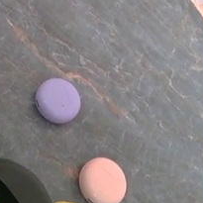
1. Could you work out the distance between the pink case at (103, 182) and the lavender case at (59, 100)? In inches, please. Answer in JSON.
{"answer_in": 3.6}
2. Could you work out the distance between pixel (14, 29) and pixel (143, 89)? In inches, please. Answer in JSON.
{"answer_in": 7.0}
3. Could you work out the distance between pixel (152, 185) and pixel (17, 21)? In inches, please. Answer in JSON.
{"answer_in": 9.4}
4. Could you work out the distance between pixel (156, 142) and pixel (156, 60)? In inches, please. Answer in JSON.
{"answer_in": 4.6}
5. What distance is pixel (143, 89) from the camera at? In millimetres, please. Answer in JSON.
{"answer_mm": 499}
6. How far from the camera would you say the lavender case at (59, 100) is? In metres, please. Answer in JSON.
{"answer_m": 0.403}
